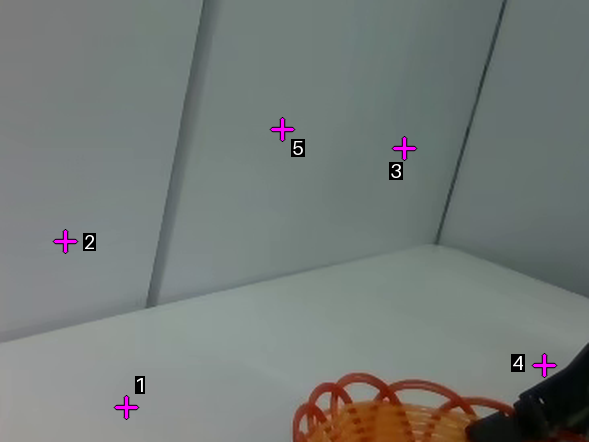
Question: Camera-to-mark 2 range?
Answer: 541 mm

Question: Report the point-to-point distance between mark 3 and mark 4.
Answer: 238 mm

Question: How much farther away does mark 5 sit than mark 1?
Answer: 194 mm

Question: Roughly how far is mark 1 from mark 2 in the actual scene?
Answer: 106 mm

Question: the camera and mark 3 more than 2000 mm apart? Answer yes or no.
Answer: No

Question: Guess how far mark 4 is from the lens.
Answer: 694 mm

